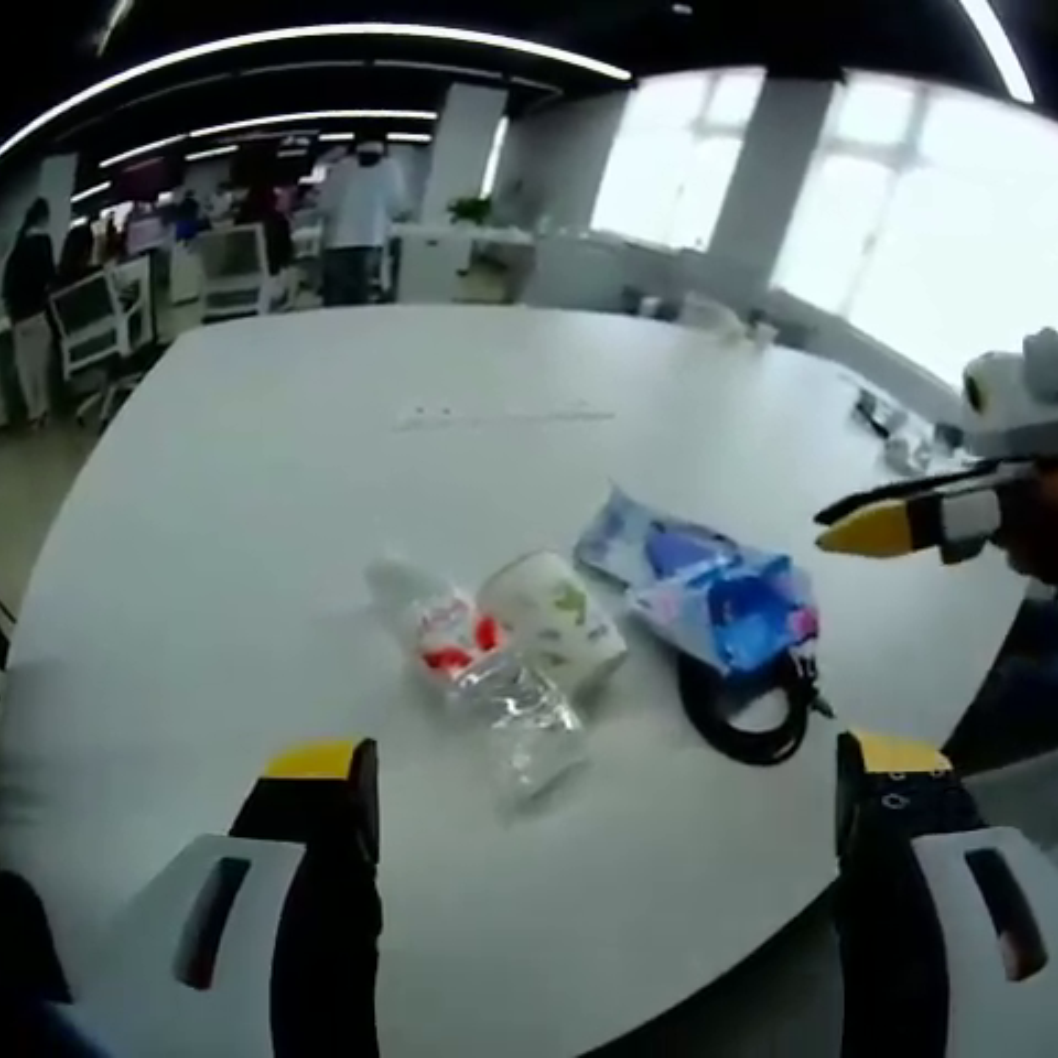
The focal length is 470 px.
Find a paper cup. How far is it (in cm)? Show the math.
Position in the image: (534, 596)
Edge pixels: (508, 567), (607, 674)
Span in pixels = √((607 − 508)² + (674 − 567)²) = 146 px
True span ≈ 8.5 cm
Depth = focal length × true span / span in pixels = 470 × 8.5 / 146 = 27.4 cm
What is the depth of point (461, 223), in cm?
280.9
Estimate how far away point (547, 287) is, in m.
1.906
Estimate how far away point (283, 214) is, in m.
1.663
